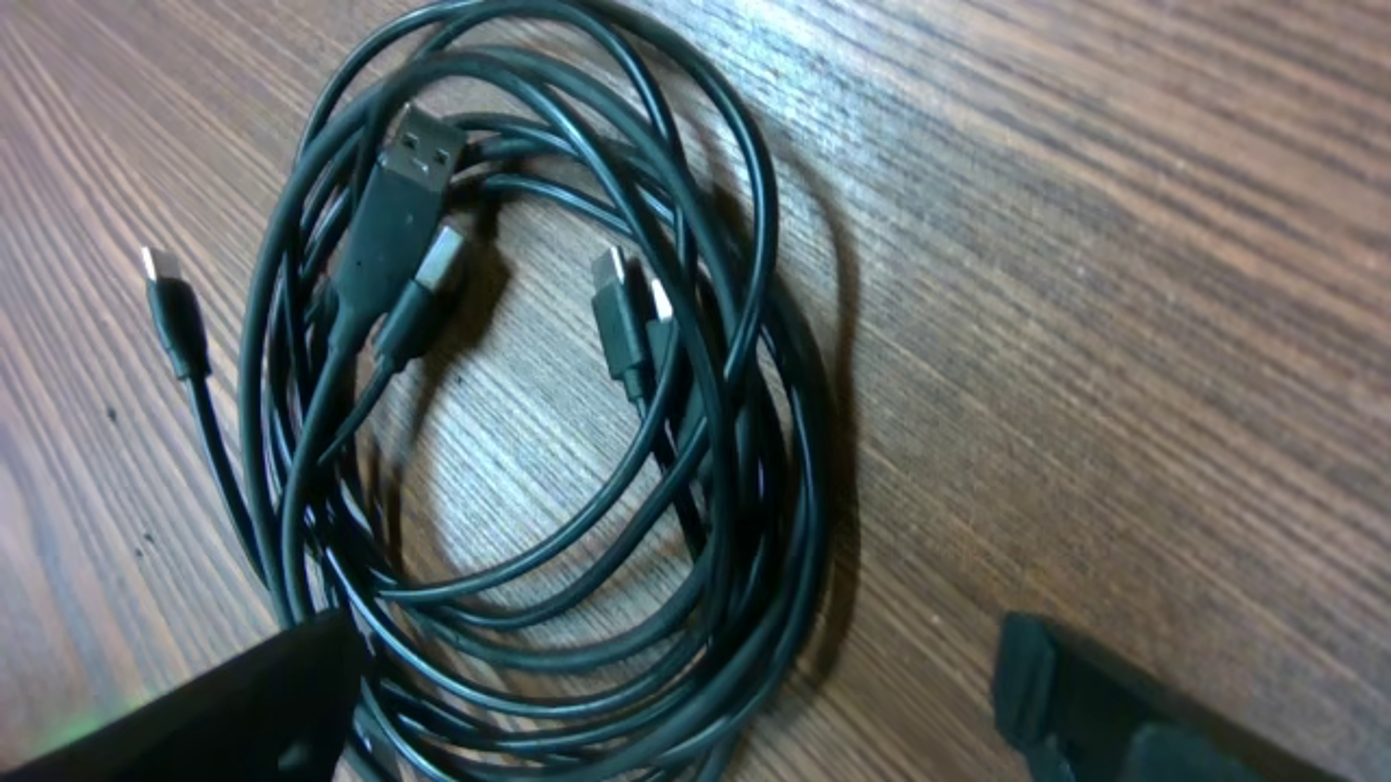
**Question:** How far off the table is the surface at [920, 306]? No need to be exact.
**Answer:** approximately 0cm

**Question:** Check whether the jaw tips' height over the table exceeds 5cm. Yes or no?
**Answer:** no

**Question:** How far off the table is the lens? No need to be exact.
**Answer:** approximately 11cm

